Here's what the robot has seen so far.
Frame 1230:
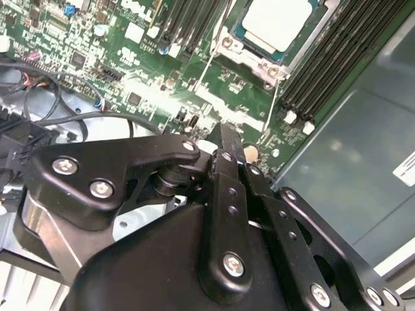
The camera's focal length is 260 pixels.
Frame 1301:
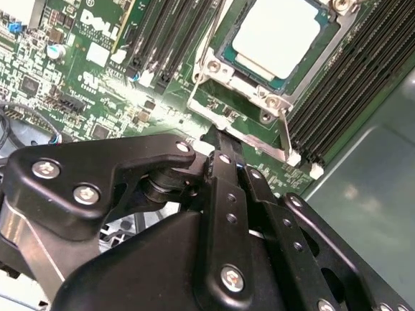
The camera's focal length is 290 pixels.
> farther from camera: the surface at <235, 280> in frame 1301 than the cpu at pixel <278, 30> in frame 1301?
no
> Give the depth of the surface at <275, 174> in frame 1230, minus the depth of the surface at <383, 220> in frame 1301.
9.4 cm
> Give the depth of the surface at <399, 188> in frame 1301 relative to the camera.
about 16.0 cm
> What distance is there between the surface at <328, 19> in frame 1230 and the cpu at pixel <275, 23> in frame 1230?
about 4.5 cm
